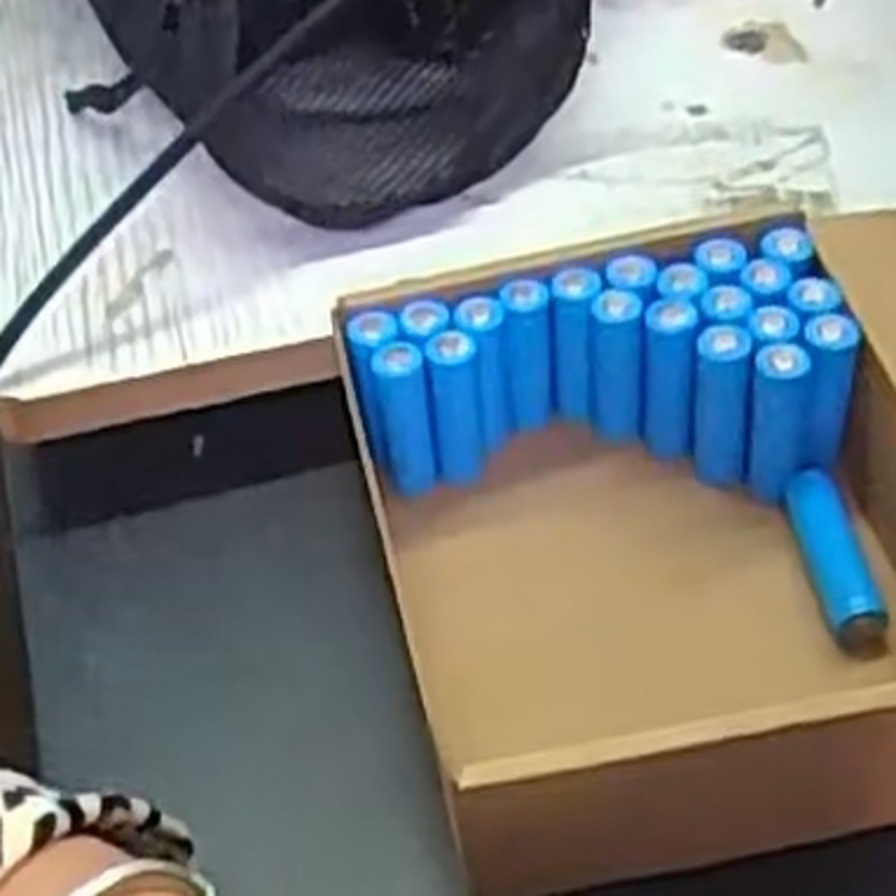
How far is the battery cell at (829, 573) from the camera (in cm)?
41.1
